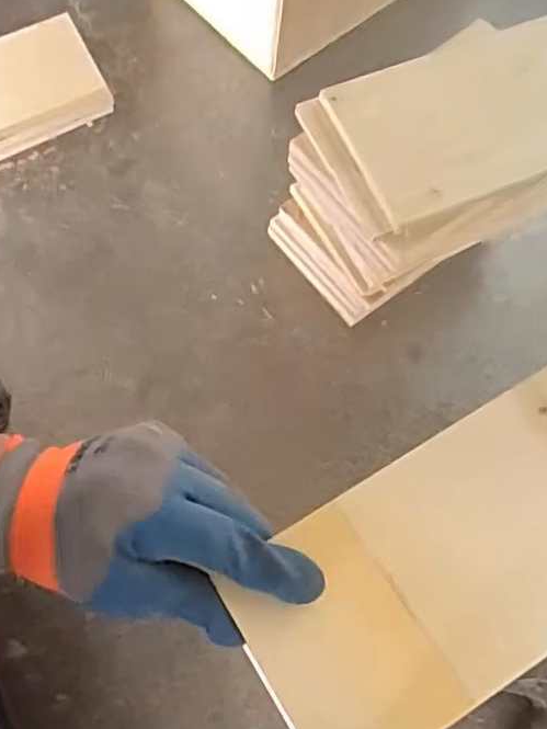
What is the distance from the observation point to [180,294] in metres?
0.61

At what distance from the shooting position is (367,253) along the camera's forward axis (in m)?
0.48

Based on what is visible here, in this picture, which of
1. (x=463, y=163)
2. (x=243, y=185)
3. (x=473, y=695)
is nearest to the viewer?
(x=473, y=695)

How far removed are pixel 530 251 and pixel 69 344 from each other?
42.9cm

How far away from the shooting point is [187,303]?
60.5cm

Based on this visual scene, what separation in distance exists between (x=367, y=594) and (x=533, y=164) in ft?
1.01

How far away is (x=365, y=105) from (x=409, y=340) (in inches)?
8.31

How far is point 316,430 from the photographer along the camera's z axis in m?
0.57

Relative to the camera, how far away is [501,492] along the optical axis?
35.7 cm

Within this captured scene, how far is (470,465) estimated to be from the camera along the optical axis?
0.36 m

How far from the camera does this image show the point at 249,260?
0.62 metres

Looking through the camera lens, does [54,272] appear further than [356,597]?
Yes

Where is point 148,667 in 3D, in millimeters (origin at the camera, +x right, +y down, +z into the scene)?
(-95, 229, 498)

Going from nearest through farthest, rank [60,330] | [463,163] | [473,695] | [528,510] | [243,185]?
[473,695] → [528,510] → [463,163] → [60,330] → [243,185]

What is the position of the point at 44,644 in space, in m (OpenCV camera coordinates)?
(-0.175, 0.213, 0.496)

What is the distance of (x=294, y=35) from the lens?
0.68 metres

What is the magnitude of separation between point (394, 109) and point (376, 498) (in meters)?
0.27

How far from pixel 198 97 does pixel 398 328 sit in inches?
12.63

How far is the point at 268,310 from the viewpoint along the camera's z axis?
1.993 ft

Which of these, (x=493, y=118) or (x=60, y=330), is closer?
(x=493, y=118)

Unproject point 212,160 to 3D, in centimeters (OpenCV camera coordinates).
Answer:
(-6.1, -19.9, 67.8)

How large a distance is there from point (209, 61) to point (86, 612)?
1.836 feet
